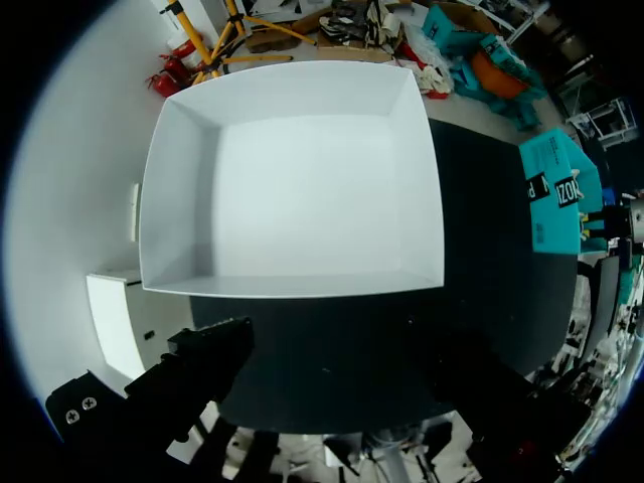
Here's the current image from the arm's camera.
[INFO] camera depth of the spot at (290, 139) (mm): 338
[INFO] camera distance the spot at (464, 200) minus the spot at (285, 88) (mm): 92
[INFO] the spot at (250, 156) depth (from camera) (mm): 338
[INFO] the spot at (403, 239) depth from viewpoint (mm): 330
[INFO] measured depth of the spot at (347, 111) (mm): 326
[INFO] the spot at (385, 127) distance from lens (mm): 340
[INFO] point-to-point distance the spot at (285, 88)–the spot at (403, 239) (mm): 306
